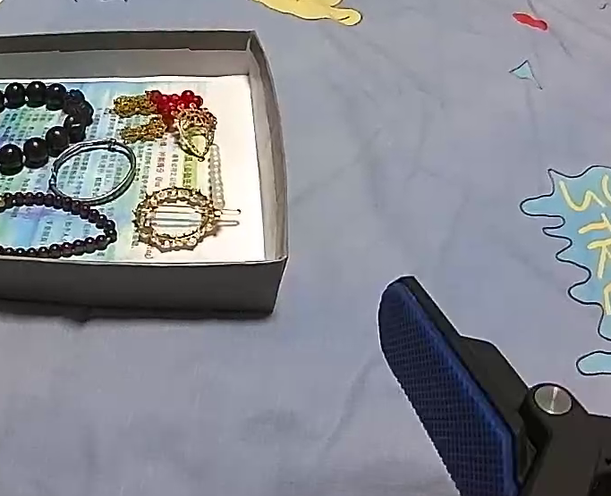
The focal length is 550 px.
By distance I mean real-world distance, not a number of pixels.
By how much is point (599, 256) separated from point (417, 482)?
175mm

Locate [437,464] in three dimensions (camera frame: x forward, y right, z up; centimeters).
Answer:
(19.6, 5.4, -8.3)

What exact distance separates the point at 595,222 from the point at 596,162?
62 mm

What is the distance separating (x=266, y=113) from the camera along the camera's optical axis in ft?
1.006

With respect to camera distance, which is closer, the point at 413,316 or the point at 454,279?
the point at 413,316

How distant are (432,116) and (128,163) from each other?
7.75 inches

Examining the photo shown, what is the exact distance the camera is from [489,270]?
0.894 feet

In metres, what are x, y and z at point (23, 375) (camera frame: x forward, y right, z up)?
(0.199, -0.109, -0.056)

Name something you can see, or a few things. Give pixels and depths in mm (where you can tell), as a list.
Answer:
- big black bead bracelet (22, 126)
- purple bead bracelet (42, 235)
- gold round clip (179, 215): 268 mm
- grey shallow tray (18, 280): 206 mm

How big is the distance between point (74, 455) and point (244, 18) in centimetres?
35.5

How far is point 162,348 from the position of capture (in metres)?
0.218

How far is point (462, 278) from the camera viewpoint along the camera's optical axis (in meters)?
0.267

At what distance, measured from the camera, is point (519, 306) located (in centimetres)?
26.2

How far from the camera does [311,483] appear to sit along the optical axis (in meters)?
0.191

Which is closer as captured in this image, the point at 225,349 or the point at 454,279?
the point at 225,349

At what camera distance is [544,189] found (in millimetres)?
318

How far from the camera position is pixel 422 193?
11.86 inches

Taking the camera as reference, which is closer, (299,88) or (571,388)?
(571,388)
